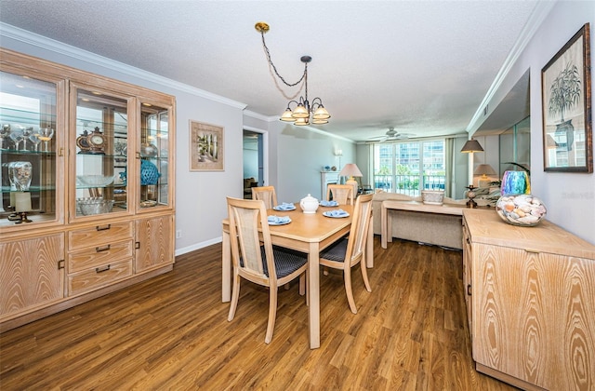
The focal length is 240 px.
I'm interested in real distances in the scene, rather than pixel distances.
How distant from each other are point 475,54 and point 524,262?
89.1 inches

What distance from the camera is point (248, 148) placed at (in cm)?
706

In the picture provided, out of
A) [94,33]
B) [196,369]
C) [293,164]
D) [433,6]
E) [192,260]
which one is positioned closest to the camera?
[196,369]

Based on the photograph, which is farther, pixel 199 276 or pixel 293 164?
pixel 293 164

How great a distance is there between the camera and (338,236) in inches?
73.7

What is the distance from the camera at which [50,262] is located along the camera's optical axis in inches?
74.4

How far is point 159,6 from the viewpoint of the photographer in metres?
1.73

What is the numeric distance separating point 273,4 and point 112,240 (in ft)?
8.03

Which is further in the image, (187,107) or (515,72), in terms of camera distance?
(187,107)

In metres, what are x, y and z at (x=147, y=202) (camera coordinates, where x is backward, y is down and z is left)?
(-2.62, 0.08, 1.65)

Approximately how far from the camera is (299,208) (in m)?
2.82

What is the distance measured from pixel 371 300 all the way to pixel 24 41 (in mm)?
3782

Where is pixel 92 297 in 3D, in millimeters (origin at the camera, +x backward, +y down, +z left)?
(-2150, 920, 1852)

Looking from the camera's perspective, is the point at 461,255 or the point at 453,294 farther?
the point at 461,255

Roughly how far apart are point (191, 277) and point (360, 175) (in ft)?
14.2

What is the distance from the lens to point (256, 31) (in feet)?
6.59

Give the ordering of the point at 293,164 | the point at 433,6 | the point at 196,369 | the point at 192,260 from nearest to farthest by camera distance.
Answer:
1. the point at 196,369
2. the point at 433,6
3. the point at 192,260
4. the point at 293,164

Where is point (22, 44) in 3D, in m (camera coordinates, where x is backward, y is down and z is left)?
(-2.05, -1.30, 2.37)

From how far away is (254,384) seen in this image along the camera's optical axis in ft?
4.27

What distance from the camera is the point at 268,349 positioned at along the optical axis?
155 centimetres

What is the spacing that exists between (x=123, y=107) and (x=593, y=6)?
3416 millimetres

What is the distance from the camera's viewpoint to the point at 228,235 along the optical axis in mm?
2066

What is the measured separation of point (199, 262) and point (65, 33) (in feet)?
8.48
